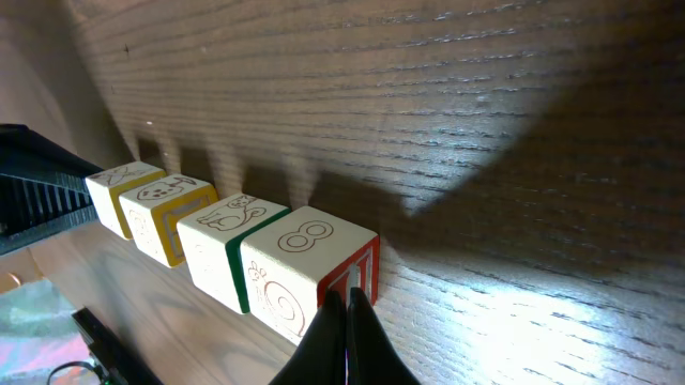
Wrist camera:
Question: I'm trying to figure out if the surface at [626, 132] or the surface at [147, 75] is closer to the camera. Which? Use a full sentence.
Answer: Of the surface at [626, 132] and the surface at [147, 75], nearest the camera position is the surface at [626, 132].

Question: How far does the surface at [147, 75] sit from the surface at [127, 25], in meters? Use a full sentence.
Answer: The distance separating the surface at [127, 25] and the surface at [147, 75] is roughly 0.022 m.

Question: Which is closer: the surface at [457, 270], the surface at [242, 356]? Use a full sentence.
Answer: Between the surface at [457, 270] and the surface at [242, 356], the one closer to the camera is the surface at [457, 270].

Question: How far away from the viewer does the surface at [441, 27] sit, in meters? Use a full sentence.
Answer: Relative to the camera, the surface at [441, 27] sits at a depth of 0.074 m.

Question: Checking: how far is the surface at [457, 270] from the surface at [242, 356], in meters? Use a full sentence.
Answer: The estimated distance from the surface at [242, 356] to the surface at [457, 270] is 0.172 m.

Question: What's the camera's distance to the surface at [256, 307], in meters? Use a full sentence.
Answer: Looking through the camera, the surface at [256, 307] is about 0.109 m away.

